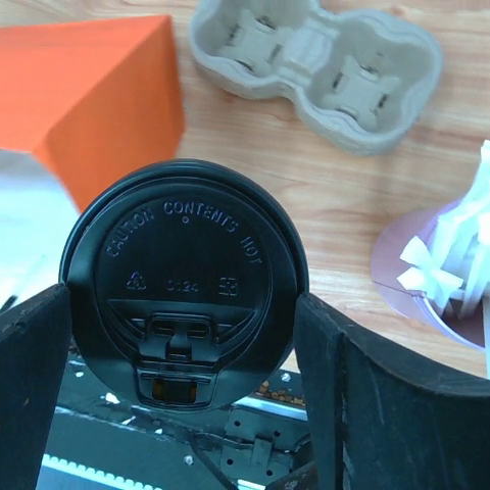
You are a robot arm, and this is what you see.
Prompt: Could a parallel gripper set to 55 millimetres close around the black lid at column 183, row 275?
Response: No.

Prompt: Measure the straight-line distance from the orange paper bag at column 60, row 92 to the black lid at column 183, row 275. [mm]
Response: ~168 millimetres.

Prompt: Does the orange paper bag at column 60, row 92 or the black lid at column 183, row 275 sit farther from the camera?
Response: The orange paper bag.

